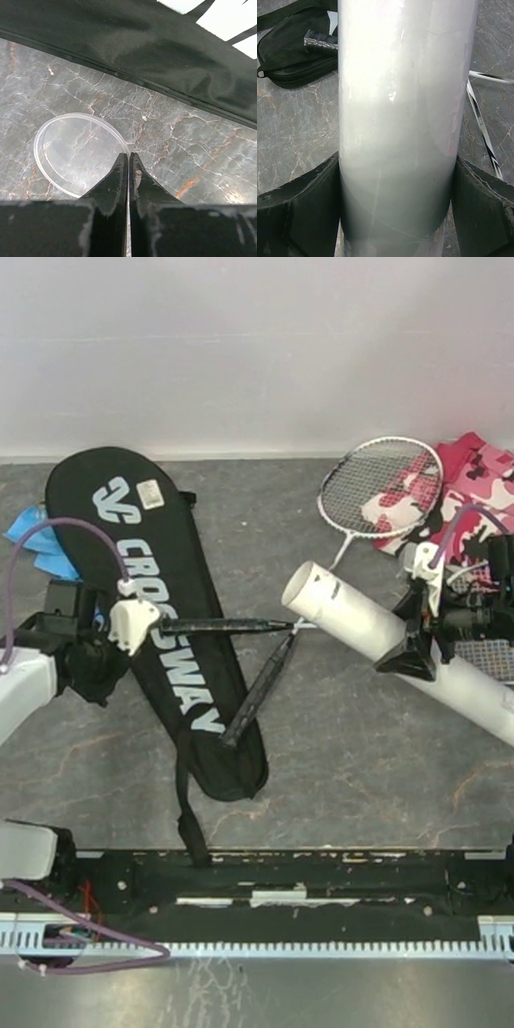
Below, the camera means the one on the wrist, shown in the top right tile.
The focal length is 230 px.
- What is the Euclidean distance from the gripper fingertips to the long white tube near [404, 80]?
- 0.071 meters
